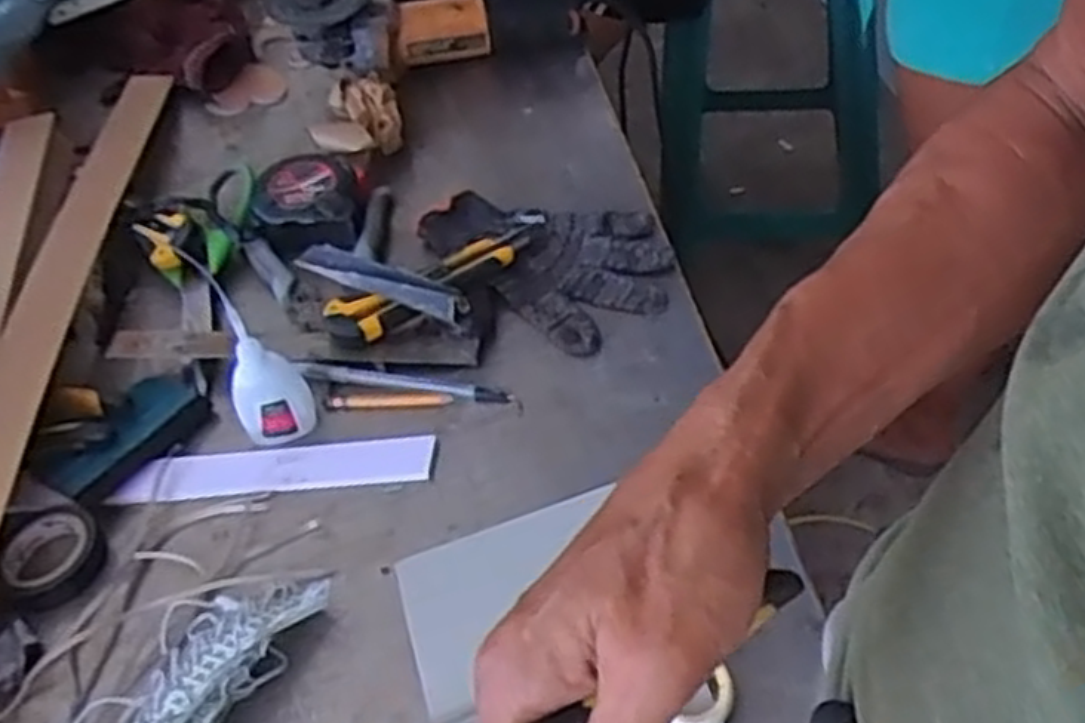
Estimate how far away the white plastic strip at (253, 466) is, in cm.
66.2
